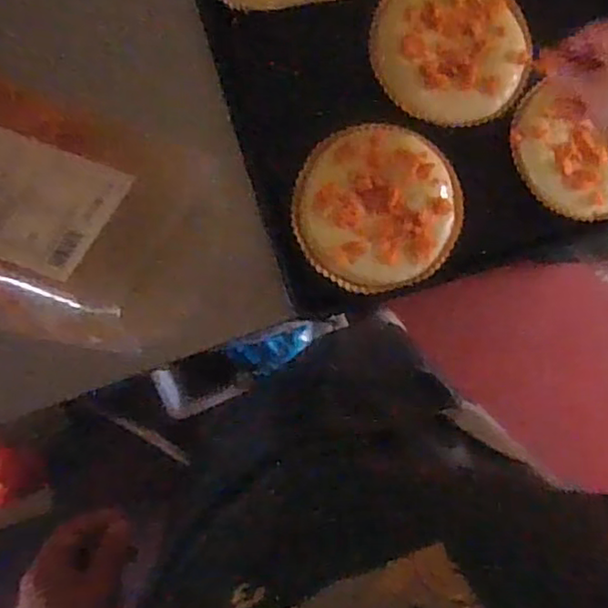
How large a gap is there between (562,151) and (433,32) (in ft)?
0.536

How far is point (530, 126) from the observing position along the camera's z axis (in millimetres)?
560

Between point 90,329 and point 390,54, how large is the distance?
348mm

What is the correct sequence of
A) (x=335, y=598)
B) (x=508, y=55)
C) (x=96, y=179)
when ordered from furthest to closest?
(x=508, y=55), (x=96, y=179), (x=335, y=598)

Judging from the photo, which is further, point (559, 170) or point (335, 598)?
point (559, 170)

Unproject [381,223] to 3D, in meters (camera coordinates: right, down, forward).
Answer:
(0.073, -0.074, 0.568)

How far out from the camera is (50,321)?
1.732 feet

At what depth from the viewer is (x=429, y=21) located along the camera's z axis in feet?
1.853

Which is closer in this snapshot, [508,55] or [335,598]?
[335,598]

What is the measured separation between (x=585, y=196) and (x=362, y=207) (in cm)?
21.2

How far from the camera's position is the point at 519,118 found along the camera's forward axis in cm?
56.3

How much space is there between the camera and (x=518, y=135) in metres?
0.565

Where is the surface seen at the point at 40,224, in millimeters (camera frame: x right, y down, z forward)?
(-191, -61, 510)

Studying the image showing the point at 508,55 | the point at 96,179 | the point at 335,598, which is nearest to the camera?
the point at 335,598

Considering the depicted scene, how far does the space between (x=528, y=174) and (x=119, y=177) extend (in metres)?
0.355

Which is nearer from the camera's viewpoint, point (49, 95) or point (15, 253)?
point (15, 253)

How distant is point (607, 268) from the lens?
1.077m

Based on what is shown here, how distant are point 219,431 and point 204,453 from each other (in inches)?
0.90

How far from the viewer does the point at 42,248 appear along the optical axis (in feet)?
1.655

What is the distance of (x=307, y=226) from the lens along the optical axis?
56.8cm

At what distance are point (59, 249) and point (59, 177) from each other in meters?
0.057

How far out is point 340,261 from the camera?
57.0cm

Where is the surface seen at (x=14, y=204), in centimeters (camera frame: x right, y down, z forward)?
(-21.2, -7.7, 51.7)
